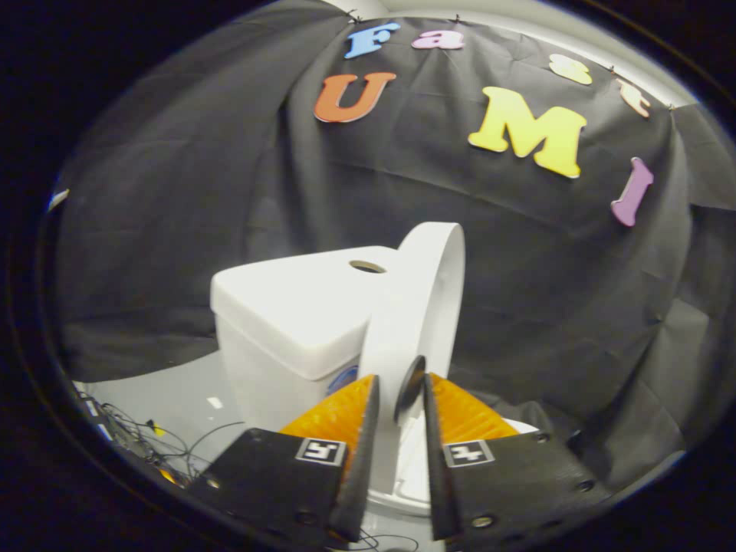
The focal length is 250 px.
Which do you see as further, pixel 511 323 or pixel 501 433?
pixel 511 323

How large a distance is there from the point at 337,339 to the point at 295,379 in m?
0.05

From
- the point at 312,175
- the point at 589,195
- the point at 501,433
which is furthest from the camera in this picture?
the point at 312,175

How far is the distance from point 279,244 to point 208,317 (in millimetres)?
566

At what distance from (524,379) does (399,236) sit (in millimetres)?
941

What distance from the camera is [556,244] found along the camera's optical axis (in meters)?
0.68

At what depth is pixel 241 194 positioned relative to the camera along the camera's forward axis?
3.295ft

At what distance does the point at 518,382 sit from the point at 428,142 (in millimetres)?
1265

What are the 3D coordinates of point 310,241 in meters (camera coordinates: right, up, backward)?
(-0.266, 0.178, -1.107)

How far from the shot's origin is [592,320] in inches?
26.17

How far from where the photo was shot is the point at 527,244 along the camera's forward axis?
73.7cm

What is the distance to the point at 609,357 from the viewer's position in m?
0.62

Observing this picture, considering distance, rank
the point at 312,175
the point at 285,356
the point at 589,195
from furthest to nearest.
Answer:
the point at 312,175 > the point at 589,195 > the point at 285,356

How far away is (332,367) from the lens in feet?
0.48

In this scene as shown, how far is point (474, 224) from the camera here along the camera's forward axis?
31.61 inches

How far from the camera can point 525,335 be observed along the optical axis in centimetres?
83.7

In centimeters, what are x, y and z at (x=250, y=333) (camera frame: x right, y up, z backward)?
(-8.3, -4.4, -15.3)

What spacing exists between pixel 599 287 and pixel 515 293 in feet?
1.20

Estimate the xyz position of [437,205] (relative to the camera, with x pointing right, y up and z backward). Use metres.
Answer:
(0.245, 0.296, -0.842)

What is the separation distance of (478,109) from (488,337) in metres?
1.06

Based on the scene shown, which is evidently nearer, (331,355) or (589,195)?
(331,355)

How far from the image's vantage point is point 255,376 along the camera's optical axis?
0.17 meters

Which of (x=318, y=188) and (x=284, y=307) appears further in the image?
(x=318, y=188)
